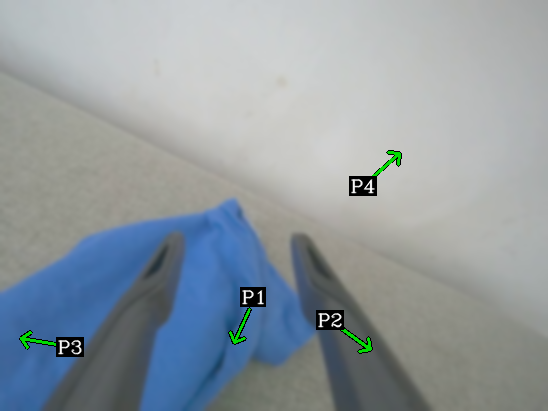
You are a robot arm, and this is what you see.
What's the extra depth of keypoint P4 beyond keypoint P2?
204 mm

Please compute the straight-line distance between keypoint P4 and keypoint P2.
237 mm

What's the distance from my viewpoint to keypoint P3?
108 mm

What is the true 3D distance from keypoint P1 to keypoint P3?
96 mm

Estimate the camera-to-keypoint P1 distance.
139 mm

